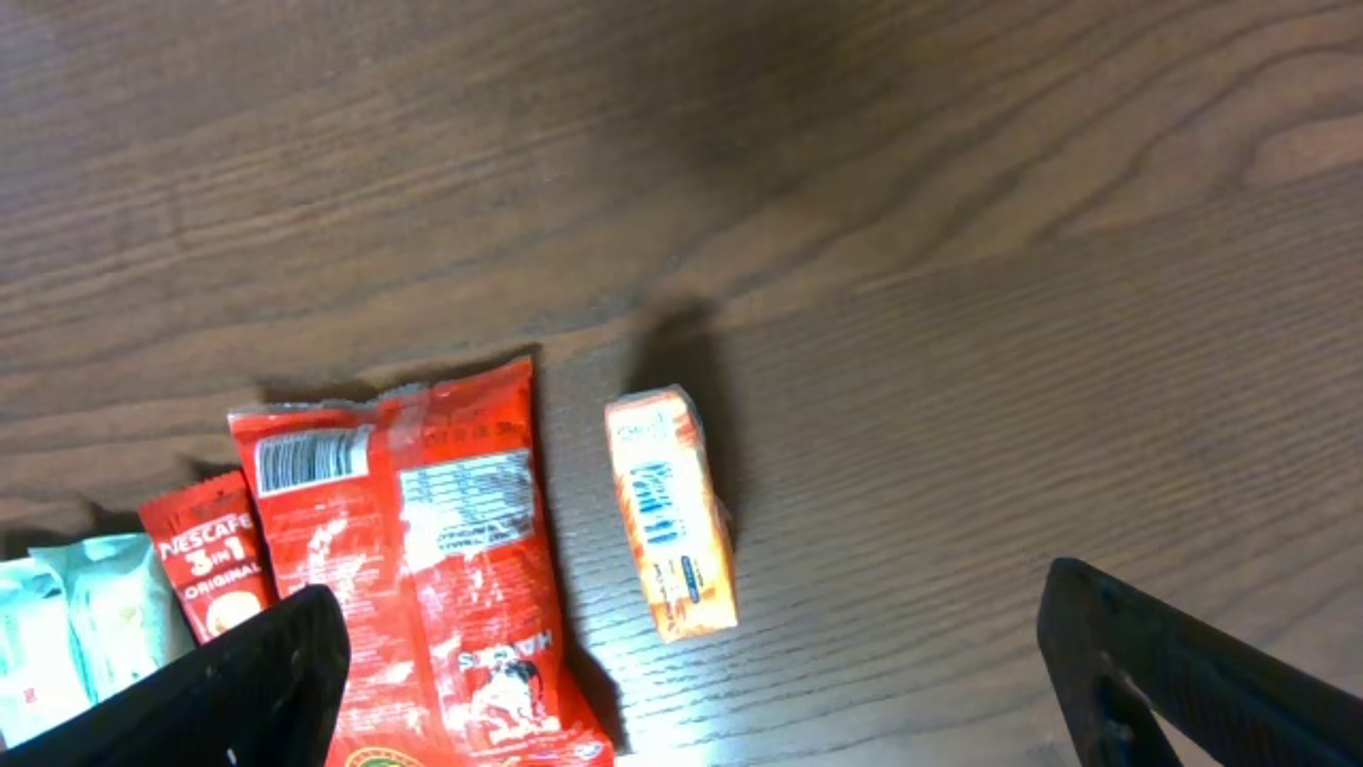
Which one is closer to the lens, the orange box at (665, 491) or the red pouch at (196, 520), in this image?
the orange box

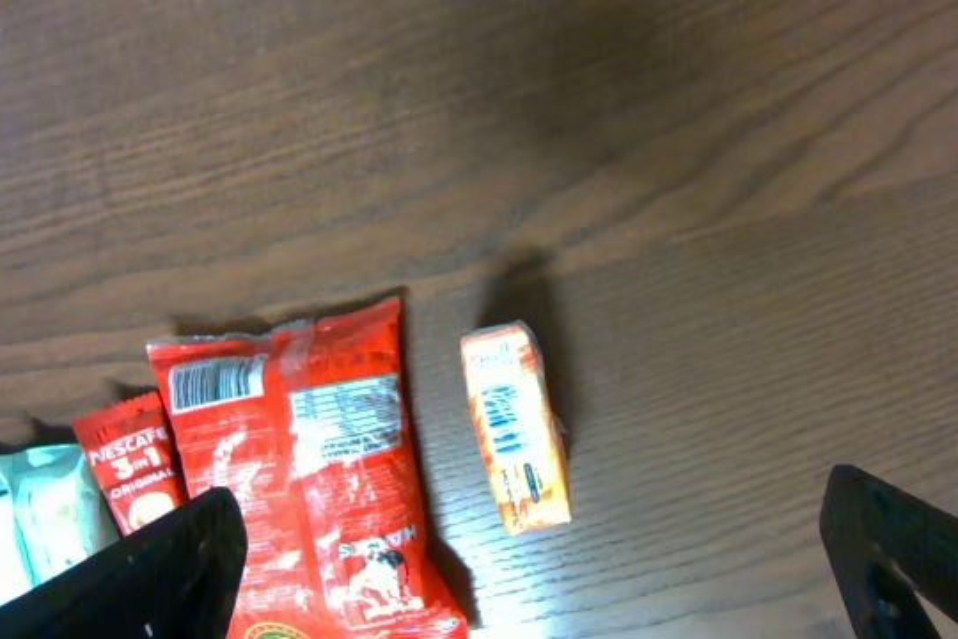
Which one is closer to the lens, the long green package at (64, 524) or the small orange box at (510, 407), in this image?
the small orange box

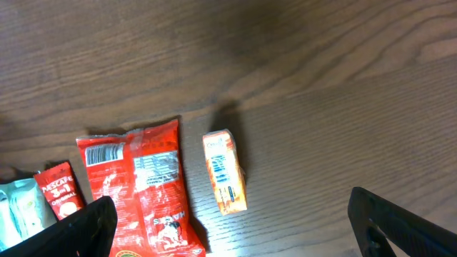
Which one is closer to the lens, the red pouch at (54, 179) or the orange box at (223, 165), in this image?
the orange box

